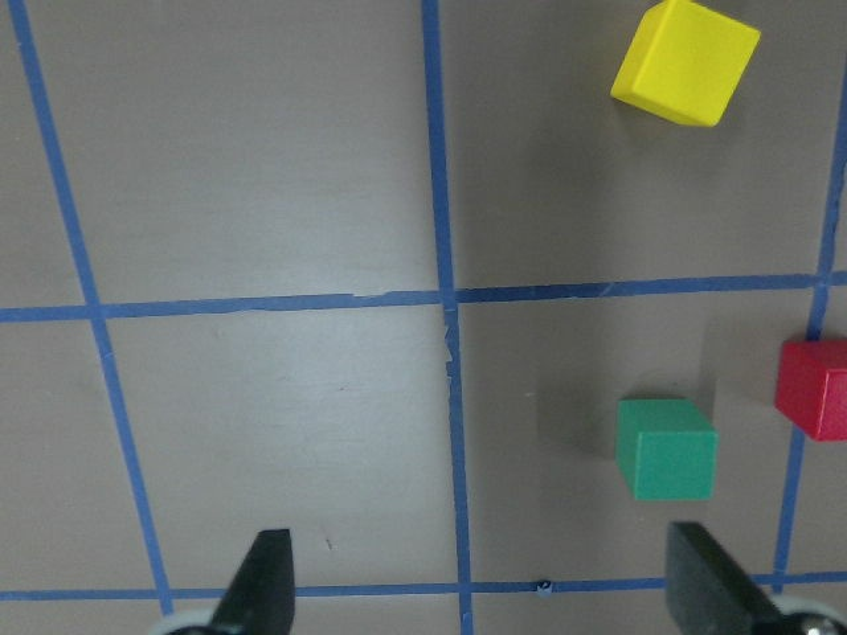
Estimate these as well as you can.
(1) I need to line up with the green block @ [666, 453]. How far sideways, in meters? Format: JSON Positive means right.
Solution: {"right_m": 0.135}
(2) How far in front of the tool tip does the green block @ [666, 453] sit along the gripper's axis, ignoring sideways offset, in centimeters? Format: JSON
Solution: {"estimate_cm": 21.9}
